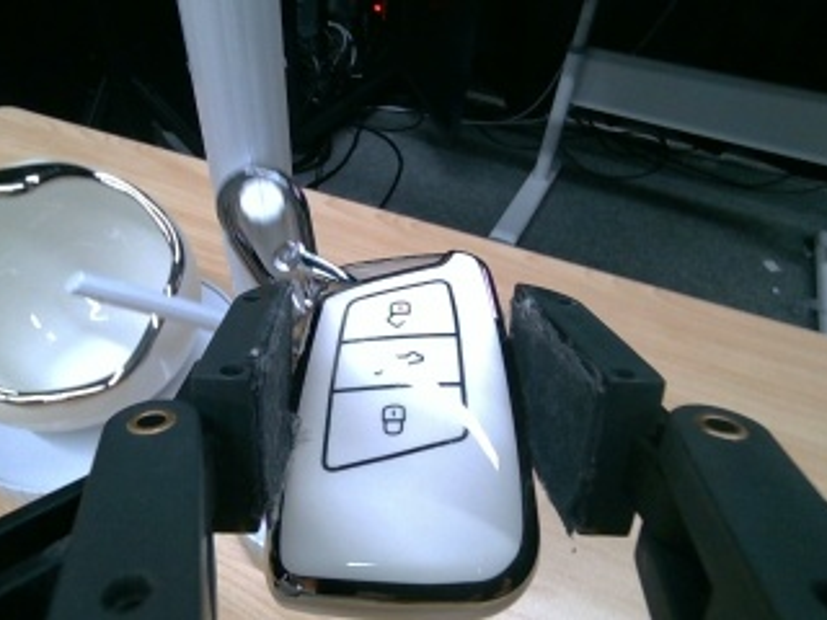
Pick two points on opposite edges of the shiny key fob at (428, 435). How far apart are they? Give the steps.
True span ≈ 3.6 cm
Opposite edges: (298, 435), (523, 435)
Apparent span = 523 − 298 = 225 px
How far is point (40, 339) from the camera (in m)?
0.307
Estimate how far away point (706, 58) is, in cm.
151.9
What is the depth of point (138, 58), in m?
1.353
